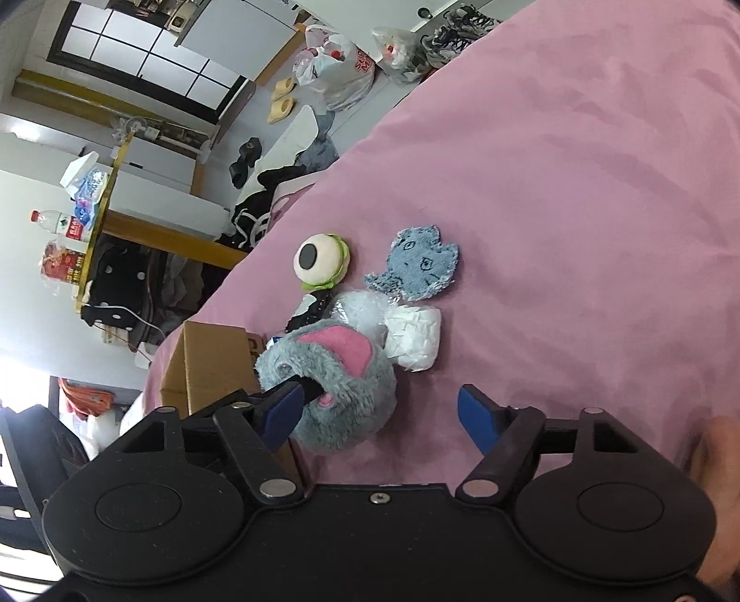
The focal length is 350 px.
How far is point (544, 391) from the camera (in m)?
0.166
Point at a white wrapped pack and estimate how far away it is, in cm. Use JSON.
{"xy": [413, 342], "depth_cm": 20.5}
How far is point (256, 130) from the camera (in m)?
1.757
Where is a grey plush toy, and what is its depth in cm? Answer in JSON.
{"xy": [342, 384], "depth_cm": 17.9}
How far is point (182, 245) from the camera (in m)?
0.933
